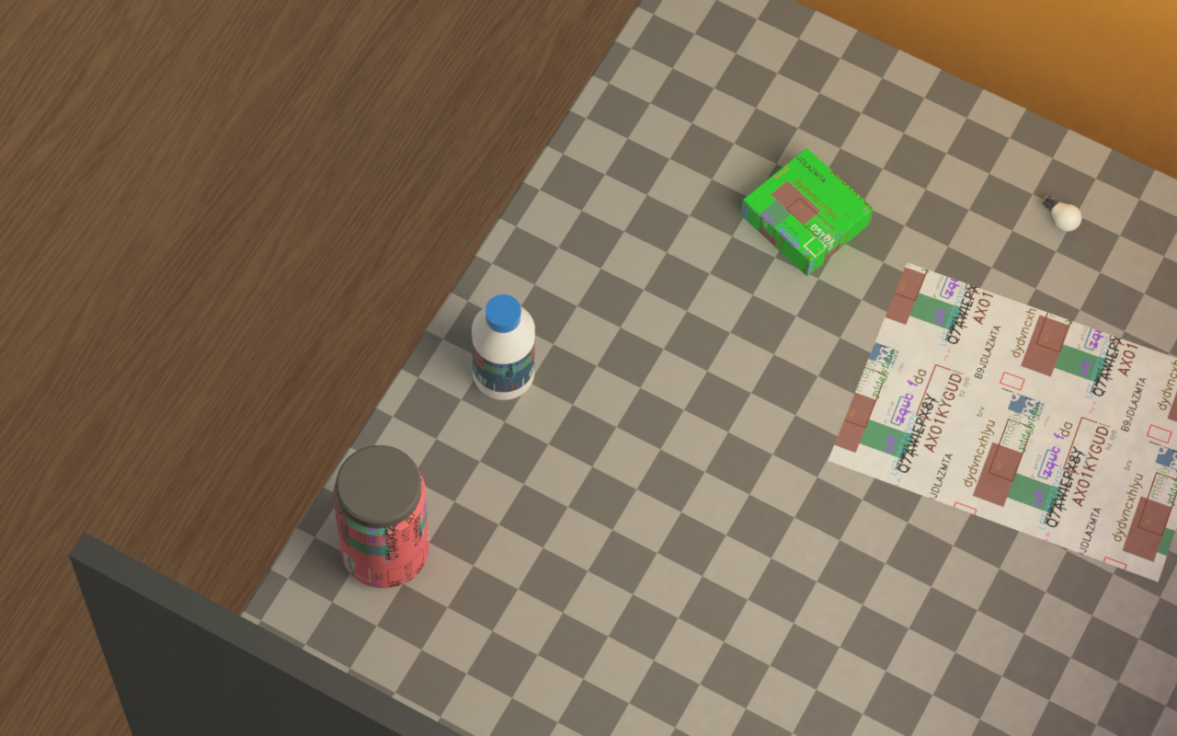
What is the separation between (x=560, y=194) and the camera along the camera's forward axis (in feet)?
8.555

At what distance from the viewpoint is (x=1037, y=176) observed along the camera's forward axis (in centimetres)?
262.8

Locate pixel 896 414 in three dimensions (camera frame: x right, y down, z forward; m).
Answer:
(0.267, 0.040, 2.517)

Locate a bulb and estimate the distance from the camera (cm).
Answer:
(1063, 213), 258.5 cm

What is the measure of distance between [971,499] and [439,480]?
455 mm

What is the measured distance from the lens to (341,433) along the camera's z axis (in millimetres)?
3464

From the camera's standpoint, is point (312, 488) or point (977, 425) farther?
point (312, 488)

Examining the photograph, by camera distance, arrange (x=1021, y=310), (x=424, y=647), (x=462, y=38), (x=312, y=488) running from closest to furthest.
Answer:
(x=424, y=647), (x=1021, y=310), (x=312, y=488), (x=462, y=38)

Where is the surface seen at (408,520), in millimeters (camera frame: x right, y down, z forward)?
(-145, 122, 2331)

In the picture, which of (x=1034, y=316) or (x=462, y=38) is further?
(x=462, y=38)

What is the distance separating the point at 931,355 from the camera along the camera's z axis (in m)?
2.544

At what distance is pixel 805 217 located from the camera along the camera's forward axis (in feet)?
8.427

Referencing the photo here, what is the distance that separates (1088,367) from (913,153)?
0.259m

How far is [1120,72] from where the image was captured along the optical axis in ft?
9.047

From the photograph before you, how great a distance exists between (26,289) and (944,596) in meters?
1.505

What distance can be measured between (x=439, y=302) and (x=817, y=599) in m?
1.201

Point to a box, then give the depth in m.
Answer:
[806,212], 2.571 m

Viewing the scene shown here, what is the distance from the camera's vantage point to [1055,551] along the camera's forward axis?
2.464 meters

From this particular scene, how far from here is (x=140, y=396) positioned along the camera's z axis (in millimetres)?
3480
